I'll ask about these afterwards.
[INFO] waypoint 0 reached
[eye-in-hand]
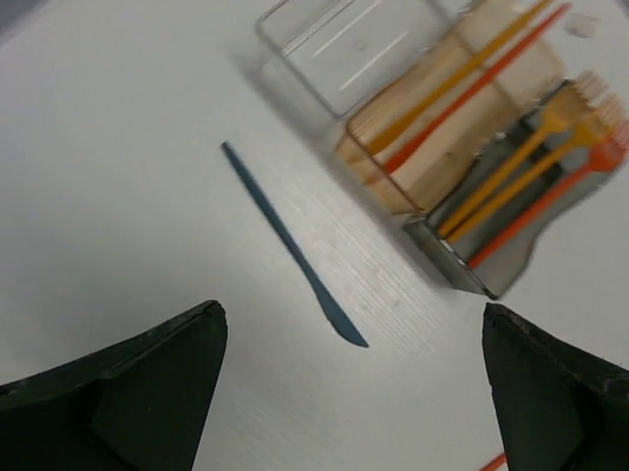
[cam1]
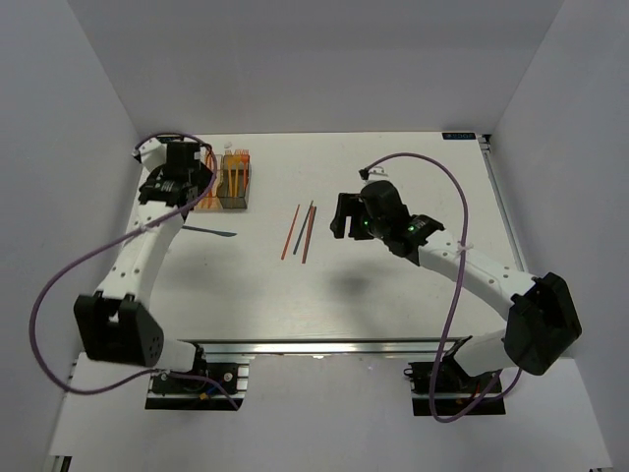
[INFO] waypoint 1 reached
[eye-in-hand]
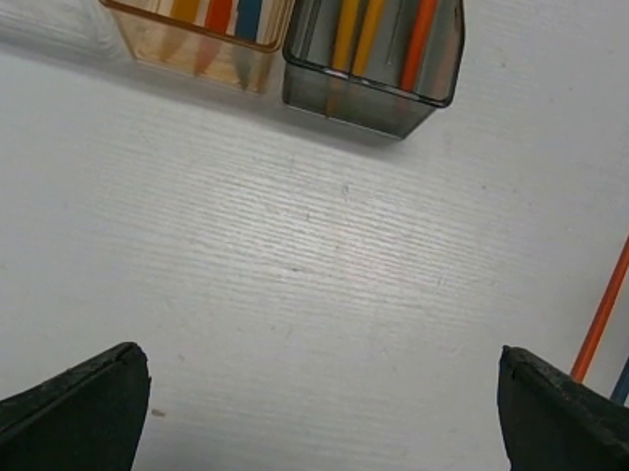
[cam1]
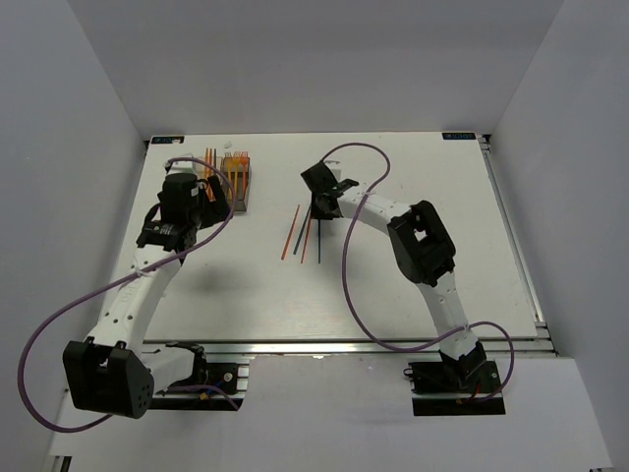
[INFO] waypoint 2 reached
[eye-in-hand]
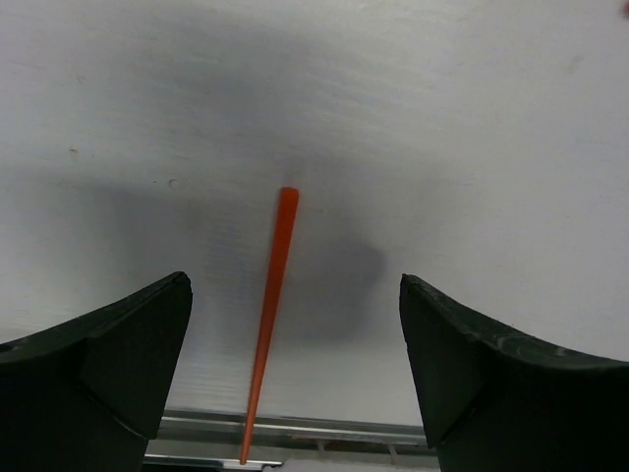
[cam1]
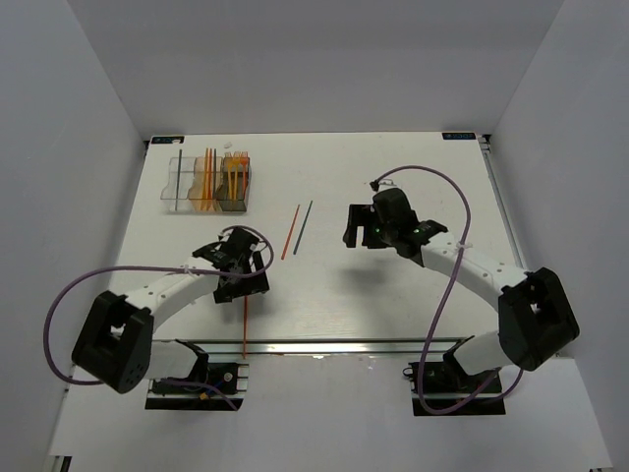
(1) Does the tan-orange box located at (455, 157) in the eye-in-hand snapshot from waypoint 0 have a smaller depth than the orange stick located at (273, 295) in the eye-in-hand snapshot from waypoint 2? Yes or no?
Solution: no
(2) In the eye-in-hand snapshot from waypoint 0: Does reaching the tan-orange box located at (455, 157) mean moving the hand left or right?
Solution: right
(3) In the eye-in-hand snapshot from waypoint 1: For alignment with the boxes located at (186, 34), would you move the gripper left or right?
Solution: left
